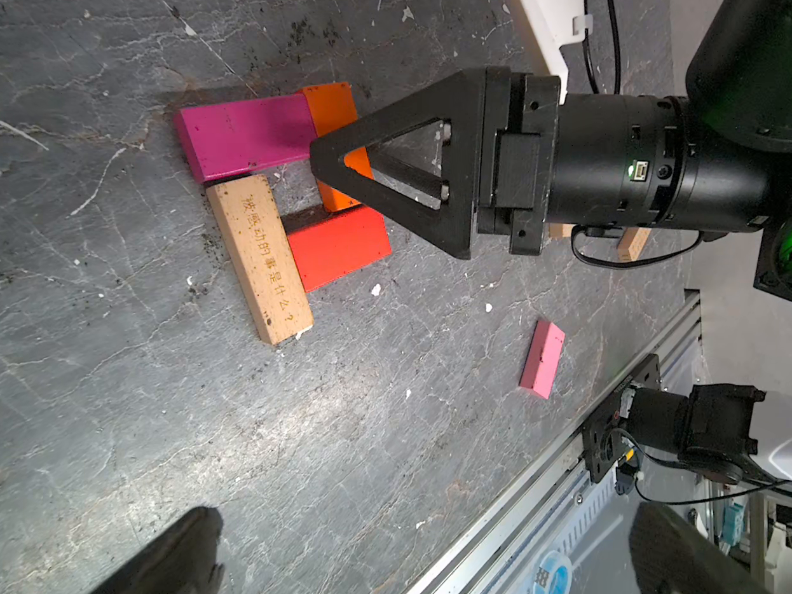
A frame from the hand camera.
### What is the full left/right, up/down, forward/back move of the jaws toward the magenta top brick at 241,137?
Should be 8.5 cm left, 6.0 cm up and 14.3 cm forward.

